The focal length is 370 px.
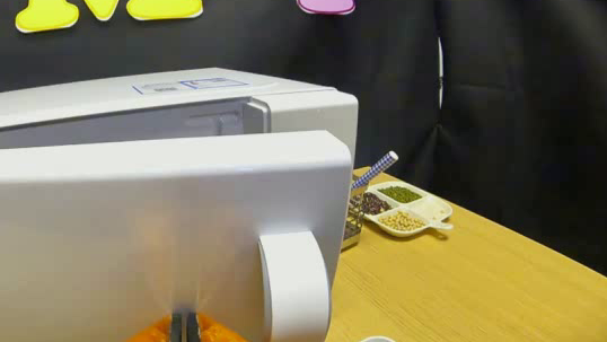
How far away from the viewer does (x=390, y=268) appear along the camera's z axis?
0.419 metres

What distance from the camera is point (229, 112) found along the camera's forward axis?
21.3 cm

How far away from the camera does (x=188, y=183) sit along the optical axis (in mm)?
112

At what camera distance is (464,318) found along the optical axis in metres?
0.331

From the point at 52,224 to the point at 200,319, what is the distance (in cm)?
7.0

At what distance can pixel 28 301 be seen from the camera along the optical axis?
0.348 ft

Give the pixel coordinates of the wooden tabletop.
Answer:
(515, 301)

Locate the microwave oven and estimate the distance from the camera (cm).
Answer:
(108, 200), 10.4 cm

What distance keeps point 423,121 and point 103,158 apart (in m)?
0.945

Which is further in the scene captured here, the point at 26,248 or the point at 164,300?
the point at 164,300

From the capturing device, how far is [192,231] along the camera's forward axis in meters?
0.119

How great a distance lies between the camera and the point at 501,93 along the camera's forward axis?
2.768 feet

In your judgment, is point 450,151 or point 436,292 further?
point 450,151

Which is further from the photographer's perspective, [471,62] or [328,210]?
[471,62]

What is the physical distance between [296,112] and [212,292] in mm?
125

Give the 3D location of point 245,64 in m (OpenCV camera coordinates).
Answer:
(-0.104, -0.232, 0.660)

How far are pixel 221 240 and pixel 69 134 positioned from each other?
11.1cm

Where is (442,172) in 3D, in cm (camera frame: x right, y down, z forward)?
(41.7, 0.6, 101.2)

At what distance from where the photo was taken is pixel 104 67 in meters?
0.511
